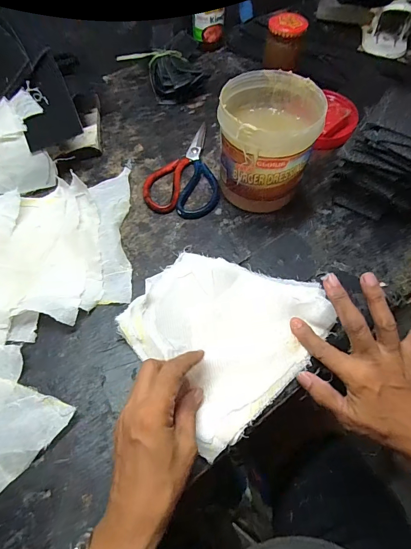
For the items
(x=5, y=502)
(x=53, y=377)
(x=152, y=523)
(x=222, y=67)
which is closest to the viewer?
(x=152, y=523)

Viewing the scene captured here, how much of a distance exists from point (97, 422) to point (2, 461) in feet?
0.278

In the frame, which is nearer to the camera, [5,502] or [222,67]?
[5,502]

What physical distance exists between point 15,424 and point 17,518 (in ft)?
0.244

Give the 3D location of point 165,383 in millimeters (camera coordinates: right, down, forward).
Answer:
(-32, 86, 266)

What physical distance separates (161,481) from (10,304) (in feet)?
0.816

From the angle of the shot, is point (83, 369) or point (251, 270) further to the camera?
point (251, 270)

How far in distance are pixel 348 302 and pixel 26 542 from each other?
33.8 cm

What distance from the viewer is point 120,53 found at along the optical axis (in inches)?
23.15

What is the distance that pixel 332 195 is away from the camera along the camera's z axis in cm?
47.0

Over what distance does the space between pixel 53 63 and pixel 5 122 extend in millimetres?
98

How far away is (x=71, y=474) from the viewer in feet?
0.974

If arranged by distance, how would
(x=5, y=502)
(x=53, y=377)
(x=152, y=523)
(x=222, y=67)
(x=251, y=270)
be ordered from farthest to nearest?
1. (x=222, y=67)
2. (x=251, y=270)
3. (x=53, y=377)
4. (x=5, y=502)
5. (x=152, y=523)

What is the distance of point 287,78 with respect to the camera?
15.93 inches

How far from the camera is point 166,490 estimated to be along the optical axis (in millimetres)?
241

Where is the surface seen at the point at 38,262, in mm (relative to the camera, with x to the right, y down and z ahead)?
(-198, -15, 401)

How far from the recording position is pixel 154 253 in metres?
0.422

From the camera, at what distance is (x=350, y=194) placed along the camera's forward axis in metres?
0.467

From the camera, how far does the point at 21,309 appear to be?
0.355 metres

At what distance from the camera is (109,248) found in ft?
1.368

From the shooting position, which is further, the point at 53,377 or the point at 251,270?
the point at 251,270

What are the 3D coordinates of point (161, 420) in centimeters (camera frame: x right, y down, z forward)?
(-3.3, 10.9, 25.2)
